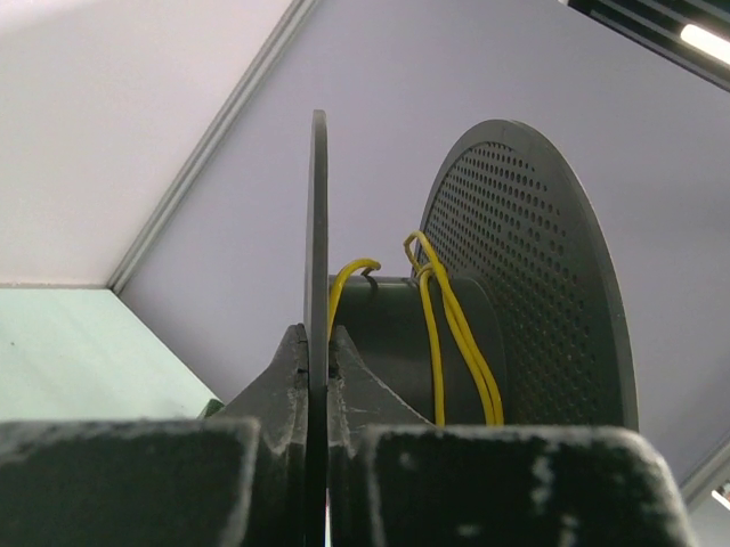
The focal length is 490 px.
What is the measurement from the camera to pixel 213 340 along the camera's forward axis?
983mm

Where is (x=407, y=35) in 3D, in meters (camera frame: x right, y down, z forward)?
(0.077, -0.439, 0.912)

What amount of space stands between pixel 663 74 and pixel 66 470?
3.224 ft

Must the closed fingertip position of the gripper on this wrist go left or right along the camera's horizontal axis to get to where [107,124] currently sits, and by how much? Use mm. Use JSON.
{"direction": "left", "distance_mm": 405}

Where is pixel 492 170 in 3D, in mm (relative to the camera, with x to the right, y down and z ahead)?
(41, -34, 166)

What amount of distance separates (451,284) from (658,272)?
29.67 inches

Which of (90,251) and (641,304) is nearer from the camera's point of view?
(641,304)

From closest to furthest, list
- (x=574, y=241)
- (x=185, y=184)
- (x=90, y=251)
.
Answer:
(x=574, y=241) → (x=90, y=251) → (x=185, y=184)

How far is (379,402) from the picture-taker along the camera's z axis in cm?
8.7

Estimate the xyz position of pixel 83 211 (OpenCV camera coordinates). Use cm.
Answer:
(-50.2, -11.1, 83.4)

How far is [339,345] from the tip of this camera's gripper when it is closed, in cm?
2.9

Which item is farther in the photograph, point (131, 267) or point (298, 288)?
point (131, 267)

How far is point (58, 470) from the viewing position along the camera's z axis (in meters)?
0.03

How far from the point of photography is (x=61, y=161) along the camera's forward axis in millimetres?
732

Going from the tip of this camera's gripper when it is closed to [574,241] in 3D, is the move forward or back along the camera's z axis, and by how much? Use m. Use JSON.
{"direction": "back", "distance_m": 0.031}

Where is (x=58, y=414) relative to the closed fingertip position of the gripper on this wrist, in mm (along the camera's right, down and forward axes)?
(-390, 167, 463)

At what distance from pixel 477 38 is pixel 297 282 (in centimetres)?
54.9

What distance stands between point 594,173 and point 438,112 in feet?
0.93

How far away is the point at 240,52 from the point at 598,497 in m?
1.02

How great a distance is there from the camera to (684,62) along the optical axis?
83.8 cm

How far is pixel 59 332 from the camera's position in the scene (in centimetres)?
75.1

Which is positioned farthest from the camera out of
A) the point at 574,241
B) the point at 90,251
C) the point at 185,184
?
the point at 185,184

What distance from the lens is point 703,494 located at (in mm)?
758

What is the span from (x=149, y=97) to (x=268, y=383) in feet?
2.78

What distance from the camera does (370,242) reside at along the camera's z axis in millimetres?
916

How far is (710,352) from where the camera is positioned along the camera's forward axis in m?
0.79

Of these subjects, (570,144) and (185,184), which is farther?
(185,184)
